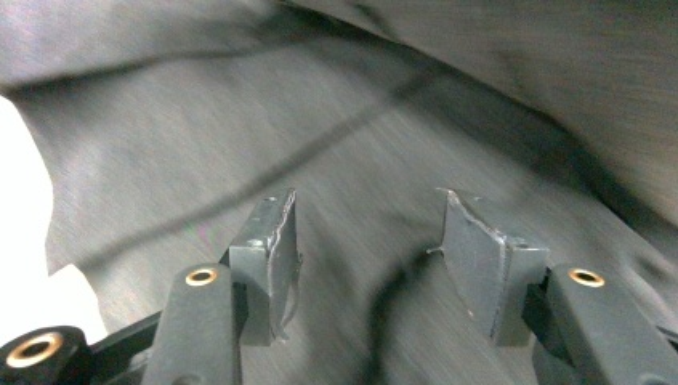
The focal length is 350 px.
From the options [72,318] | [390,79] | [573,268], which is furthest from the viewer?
[390,79]

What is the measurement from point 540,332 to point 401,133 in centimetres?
14.2

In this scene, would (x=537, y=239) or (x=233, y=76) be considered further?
(x=233, y=76)

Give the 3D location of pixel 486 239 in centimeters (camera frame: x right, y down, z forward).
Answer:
(3.3, 1.1, 7.8)

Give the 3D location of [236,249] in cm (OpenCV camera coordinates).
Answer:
(-2.1, 1.2, 7.1)

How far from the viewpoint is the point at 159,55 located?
22.8 cm

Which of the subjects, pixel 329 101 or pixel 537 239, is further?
pixel 329 101

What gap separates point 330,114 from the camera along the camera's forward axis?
0.205 m

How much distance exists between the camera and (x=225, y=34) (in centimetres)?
23.2

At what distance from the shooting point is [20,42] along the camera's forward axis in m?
0.239

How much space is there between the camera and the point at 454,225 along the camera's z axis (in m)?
0.095

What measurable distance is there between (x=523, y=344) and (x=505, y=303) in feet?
0.036

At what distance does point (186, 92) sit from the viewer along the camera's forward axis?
0.711 feet

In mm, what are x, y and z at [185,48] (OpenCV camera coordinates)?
(-102, -95, 229)

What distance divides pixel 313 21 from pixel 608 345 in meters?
0.233

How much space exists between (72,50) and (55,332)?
0.819 feet

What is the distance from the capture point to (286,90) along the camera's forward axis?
0.704 ft

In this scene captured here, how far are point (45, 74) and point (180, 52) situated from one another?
0.087 m

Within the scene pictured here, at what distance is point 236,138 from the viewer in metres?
0.202

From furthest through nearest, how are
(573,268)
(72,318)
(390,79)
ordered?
(390,79), (72,318), (573,268)

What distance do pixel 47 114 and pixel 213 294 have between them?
0.743ft

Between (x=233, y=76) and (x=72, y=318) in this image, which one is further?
(x=233, y=76)

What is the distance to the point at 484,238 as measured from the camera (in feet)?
0.259
